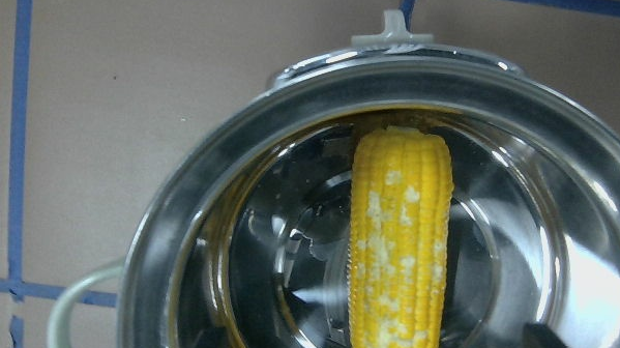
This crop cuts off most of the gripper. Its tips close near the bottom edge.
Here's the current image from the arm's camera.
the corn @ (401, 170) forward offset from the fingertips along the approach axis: 0.07 m.
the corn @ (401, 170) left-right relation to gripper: Right.
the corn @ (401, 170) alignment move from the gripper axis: Right 0.02 m, up 0.05 m.
